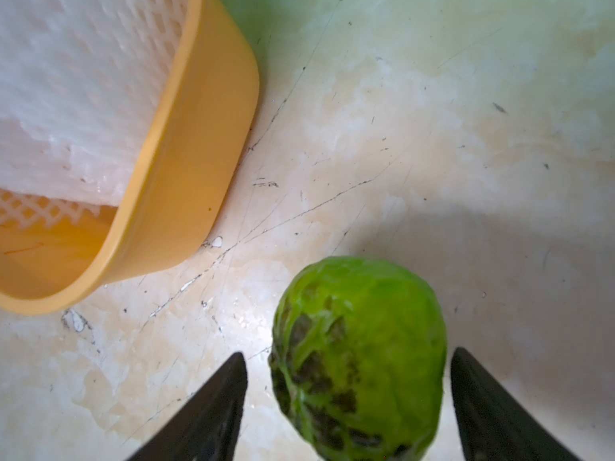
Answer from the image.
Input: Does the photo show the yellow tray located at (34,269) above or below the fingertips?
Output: above
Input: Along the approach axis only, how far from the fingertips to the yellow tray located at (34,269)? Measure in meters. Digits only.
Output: 0.032
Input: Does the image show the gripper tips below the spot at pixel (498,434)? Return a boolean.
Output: false
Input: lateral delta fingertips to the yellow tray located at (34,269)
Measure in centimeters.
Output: left 13.7
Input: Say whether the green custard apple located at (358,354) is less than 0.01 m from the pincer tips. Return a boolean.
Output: false
